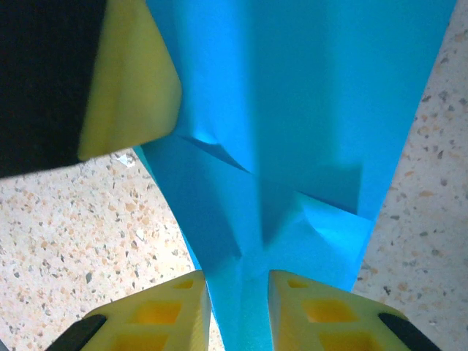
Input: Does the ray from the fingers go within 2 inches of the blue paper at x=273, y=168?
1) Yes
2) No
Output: 1)
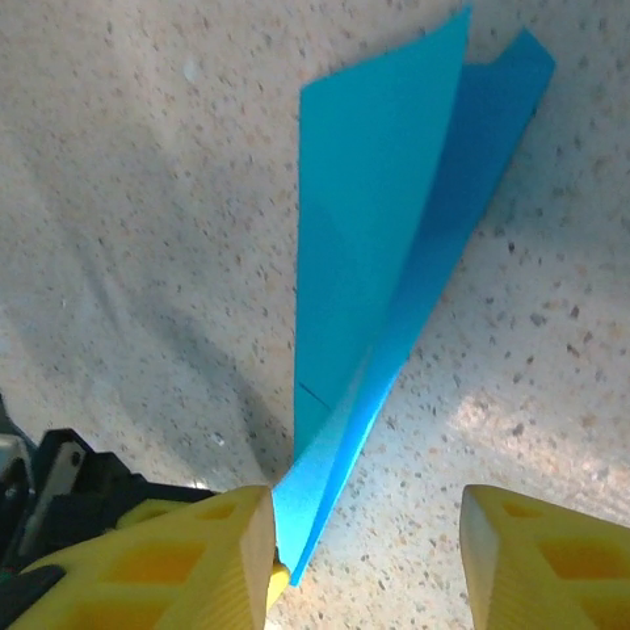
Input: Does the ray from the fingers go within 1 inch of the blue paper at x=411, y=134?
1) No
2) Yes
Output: 1)
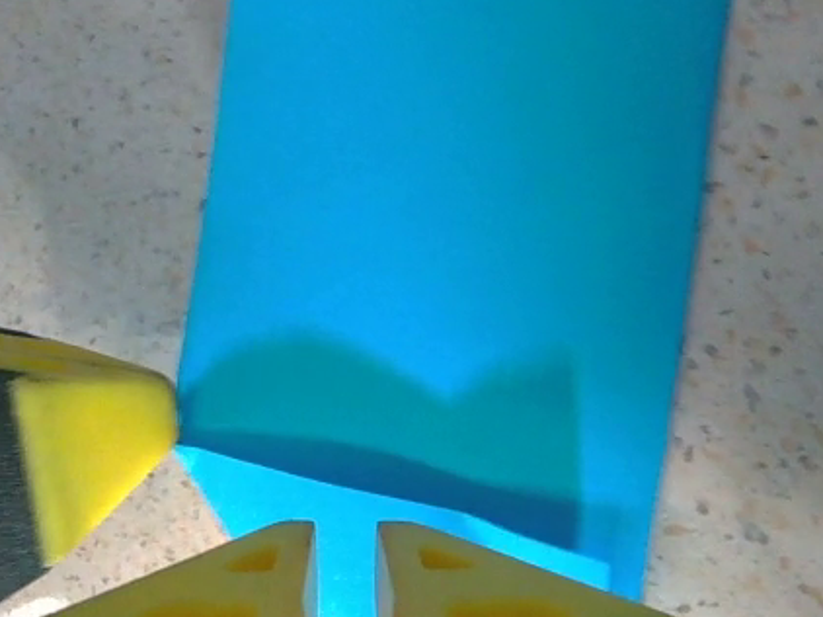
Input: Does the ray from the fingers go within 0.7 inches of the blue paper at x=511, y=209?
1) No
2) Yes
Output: 1)
